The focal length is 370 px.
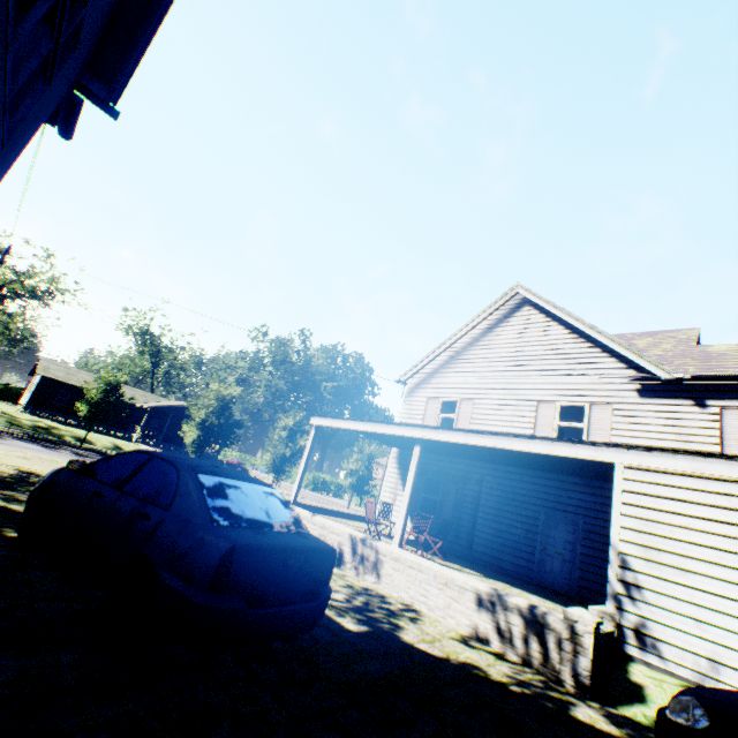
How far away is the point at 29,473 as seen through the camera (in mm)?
9297

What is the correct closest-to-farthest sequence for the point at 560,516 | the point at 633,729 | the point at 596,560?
the point at 633,729, the point at 596,560, the point at 560,516

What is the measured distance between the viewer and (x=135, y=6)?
6.32m

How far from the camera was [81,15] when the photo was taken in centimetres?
490

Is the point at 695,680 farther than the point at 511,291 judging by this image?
No

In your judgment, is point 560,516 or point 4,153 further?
point 560,516

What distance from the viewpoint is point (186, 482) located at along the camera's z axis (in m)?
3.96

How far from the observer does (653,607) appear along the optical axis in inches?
241

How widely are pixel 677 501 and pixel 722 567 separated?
41.7 inches

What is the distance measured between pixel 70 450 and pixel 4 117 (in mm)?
27658

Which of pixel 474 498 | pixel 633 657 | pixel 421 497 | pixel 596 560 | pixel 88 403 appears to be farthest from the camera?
pixel 88 403

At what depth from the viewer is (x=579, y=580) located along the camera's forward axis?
10.9 meters

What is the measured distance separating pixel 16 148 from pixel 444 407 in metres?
18.6

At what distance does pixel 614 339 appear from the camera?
12.5 meters

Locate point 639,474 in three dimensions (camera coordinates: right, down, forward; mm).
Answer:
(5098, 1989, 6957)

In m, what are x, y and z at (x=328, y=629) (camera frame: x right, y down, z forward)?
(-0.55, 3.48, 4.94)

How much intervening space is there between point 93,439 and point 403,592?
37.2 m

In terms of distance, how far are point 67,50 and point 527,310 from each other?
606 inches

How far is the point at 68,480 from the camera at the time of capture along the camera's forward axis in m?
4.93

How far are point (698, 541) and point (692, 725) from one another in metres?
4.01

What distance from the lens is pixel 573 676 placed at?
524cm

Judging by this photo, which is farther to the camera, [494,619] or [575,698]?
[494,619]

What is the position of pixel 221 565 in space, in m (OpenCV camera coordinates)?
(-1.25, 1.67, 3.13)
